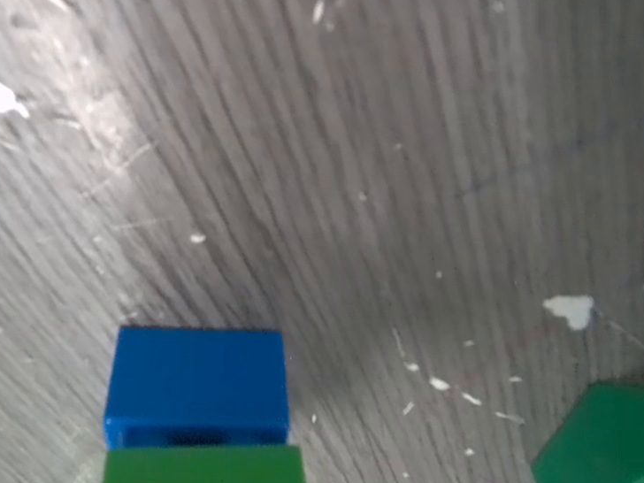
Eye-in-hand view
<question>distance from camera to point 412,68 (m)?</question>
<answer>0.083 metres from the camera.</answer>
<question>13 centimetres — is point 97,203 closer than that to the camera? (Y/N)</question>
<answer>Y</answer>
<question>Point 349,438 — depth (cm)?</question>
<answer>Its depth is about 13.9 centimetres.</answer>
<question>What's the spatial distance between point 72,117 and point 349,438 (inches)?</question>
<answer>3.6 inches or so.</answer>
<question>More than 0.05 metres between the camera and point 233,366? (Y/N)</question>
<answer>Y</answer>
